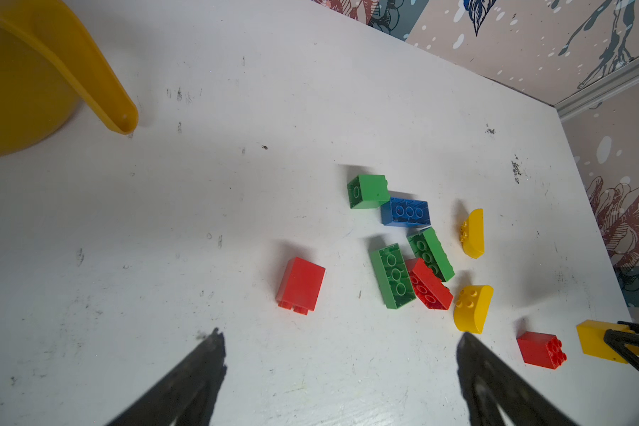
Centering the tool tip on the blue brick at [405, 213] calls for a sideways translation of 8.6 cm right.
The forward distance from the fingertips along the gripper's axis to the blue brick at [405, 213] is 21.1 cm.
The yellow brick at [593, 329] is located 37.5 cm from the end effector's fingertips.
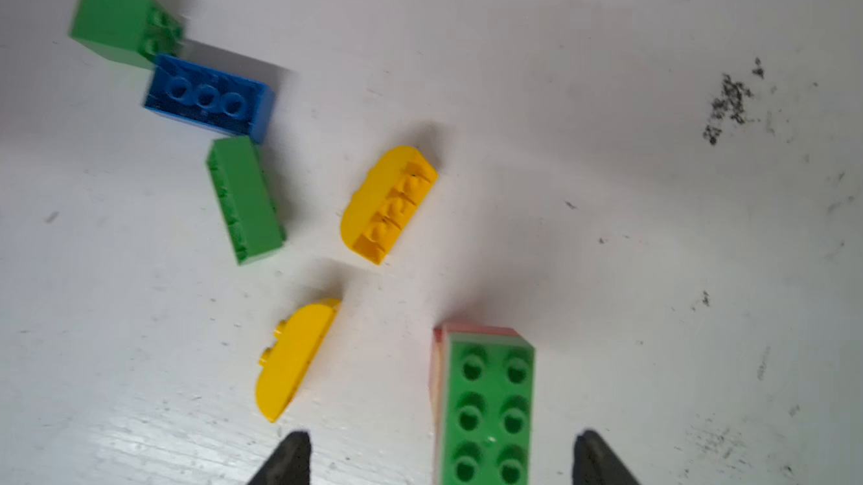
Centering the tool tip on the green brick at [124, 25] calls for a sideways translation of 18.0 cm left.
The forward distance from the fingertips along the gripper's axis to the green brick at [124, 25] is 19.5 cm.
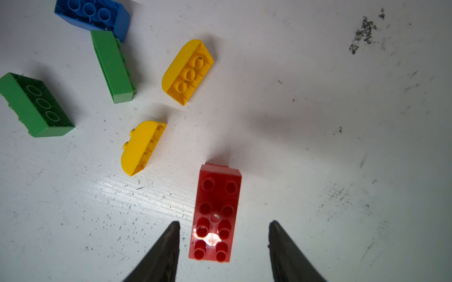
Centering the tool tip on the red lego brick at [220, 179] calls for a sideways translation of 0.4 cm left.
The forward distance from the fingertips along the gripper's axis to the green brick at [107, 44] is 12.6 cm.
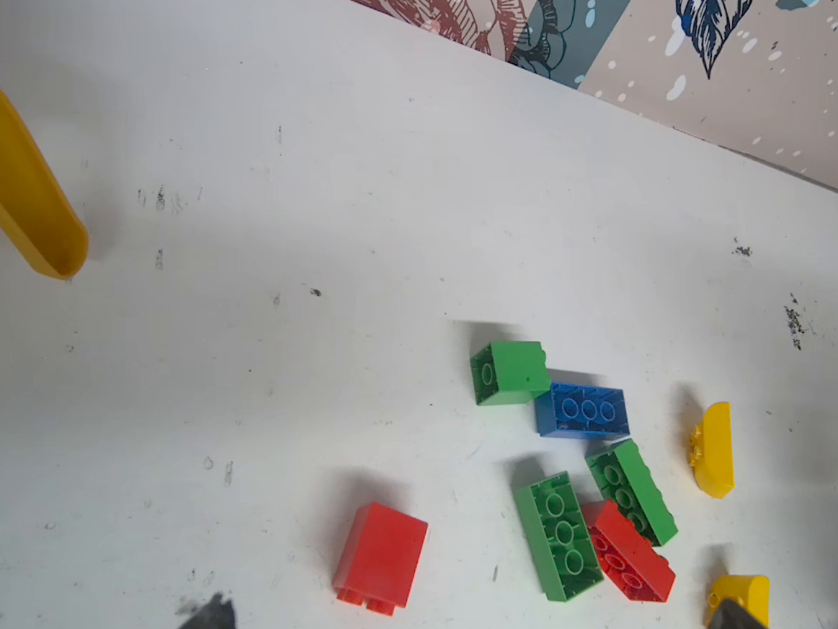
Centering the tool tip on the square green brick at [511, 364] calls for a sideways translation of 2.8 cm right.
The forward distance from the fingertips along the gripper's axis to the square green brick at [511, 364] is 20.7 cm.
